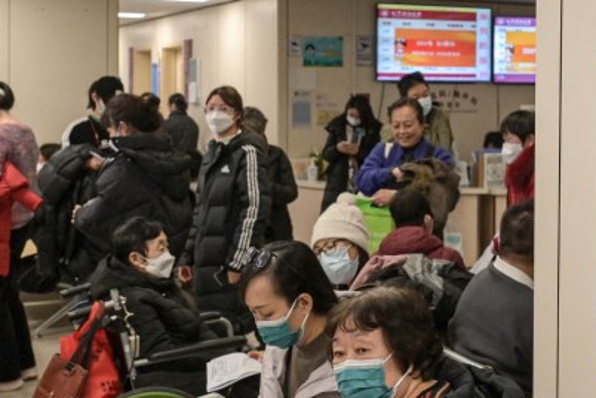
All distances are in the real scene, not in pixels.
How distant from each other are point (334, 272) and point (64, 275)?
3408 mm

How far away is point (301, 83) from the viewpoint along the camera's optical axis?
11903 millimetres

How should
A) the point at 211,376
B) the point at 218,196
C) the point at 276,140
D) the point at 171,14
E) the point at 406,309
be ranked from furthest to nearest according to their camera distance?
1. the point at 171,14
2. the point at 276,140
3. the point at 218,196
4. the point at 211,376
5. the point at 406,309

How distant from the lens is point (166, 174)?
5.50 metres

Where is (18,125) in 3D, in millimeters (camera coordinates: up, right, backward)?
(388, -1473, -5857)

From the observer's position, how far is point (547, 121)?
78.2 inches

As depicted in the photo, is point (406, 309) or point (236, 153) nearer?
point (406, 309)

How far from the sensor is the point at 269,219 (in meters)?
5.13

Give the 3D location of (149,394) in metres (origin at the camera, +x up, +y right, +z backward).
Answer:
(-0.63, -0.48, -3.61)

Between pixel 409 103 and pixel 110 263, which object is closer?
pixel 110 263

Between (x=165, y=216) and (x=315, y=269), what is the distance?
9.06 feet

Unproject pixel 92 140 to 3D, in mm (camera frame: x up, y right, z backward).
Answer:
(348, -1218, -6584)

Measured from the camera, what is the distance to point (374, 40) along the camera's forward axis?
12203mm

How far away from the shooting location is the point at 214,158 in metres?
5.03

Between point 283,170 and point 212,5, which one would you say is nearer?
point 283,170

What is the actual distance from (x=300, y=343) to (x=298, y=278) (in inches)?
7.3

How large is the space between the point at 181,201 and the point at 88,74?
15.7 feet

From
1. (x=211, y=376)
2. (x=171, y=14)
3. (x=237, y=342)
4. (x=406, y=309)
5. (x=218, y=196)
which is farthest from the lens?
(x=171, y=14)

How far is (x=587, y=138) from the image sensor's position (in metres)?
1.89

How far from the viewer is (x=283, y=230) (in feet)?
17.6

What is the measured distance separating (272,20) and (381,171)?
6.65 m

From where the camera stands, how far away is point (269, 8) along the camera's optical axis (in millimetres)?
11917

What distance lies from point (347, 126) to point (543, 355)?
18.9ft
